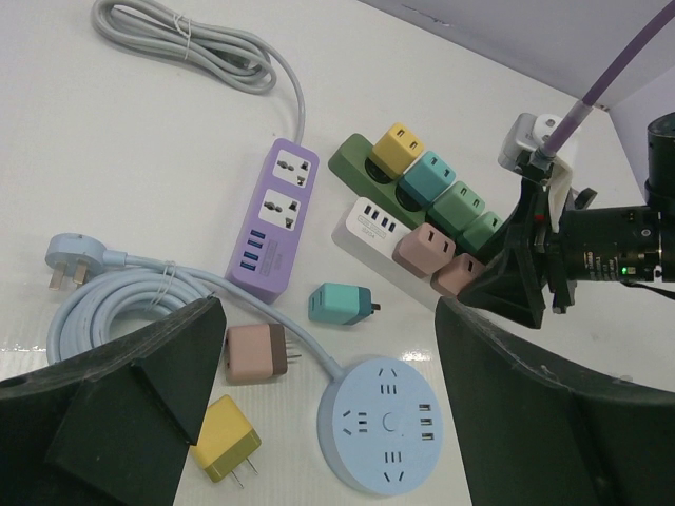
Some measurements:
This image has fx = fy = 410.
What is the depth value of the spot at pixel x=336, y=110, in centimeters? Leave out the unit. 49.6
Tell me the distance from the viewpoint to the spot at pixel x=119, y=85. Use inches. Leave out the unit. 15.0
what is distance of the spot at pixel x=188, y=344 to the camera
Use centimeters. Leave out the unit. 11.3
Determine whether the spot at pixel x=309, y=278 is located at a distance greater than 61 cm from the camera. no
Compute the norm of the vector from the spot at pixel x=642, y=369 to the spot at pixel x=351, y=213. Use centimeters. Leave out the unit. 48.6
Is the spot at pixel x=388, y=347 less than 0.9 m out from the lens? yes
